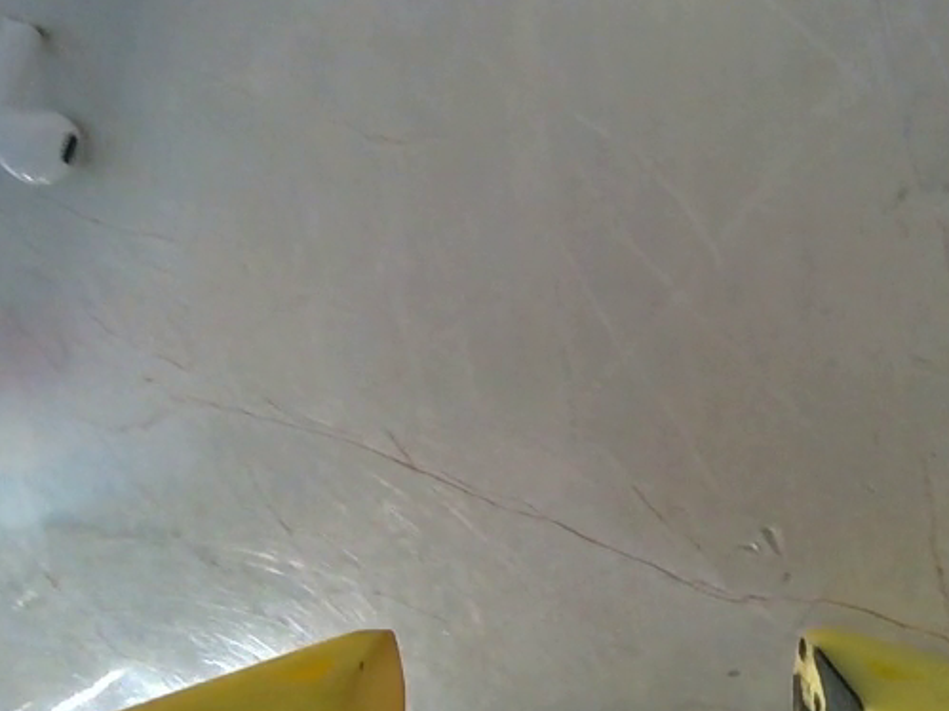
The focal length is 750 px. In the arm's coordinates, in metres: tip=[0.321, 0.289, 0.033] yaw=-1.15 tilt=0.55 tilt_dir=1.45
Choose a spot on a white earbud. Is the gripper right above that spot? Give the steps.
White earbud: pixel (33, 143)
Going straight down, the gripper lands at: (659, 603)
Error right in the image ≈ -0.134 m
Error up in the image ≈ 0.074 m
Image right, in the arm's axes = (cos(yaw), sin(yaw)) = (cos(-1.15), sin(-1.15)) = (0.408, -0.913)
Image up, in the arm's axes = (-sin(yaw), cos(yaw)) = (0.913, 0.408)
Move = error right * image right + error up * image up = -0.134 * (0.408, -0.913) + 0.074 * (0.913, 0.408) = (0.013, 0.153) m
Target = tip + move = (0.321, 0.289) + (0.013, 0.153) = (0.334, 0.442) m
Length of the move = sqrt(0.013^2 + 0.153^2) = 0.154 m
Lined up (within 0.02 m)? 0.154 >= 0.02, so no
